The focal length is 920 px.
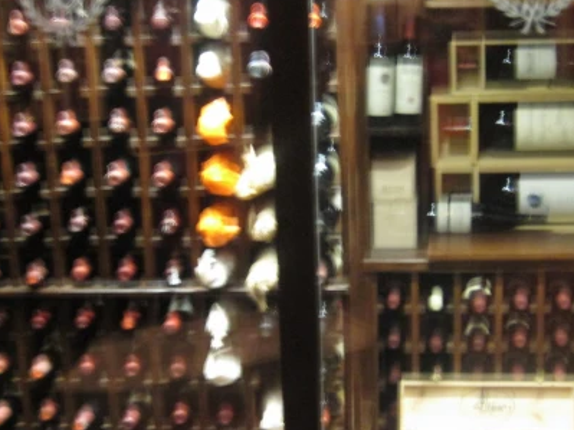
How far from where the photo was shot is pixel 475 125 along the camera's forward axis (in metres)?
2.02

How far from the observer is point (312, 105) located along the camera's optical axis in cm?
156

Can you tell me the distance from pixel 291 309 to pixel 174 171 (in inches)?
17.7

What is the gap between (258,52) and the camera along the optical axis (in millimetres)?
1827

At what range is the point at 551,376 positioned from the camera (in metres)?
2.05

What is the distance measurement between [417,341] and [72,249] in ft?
2.55

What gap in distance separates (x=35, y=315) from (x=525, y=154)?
1.11 meters

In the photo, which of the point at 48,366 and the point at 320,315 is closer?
the point at 320,315

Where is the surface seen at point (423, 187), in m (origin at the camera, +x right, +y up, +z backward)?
(0.31, 0.06, -2.07)

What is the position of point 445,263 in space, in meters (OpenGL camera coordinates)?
(0.35, -0.11, -2.01)

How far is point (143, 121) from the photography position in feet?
6.15

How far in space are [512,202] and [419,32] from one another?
1.42 ft

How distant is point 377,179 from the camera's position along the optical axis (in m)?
2.05

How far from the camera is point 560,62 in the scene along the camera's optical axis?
1.98 m

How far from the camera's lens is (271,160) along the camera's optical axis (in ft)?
6.01

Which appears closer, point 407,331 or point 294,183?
point 294,183

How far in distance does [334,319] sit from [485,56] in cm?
66

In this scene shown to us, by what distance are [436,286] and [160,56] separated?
2.55 ft

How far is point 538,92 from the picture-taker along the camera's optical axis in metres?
2.00

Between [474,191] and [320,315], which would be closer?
[320,315]

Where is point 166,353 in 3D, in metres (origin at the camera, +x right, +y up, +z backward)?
(-0.25, -0.29, -1.98)
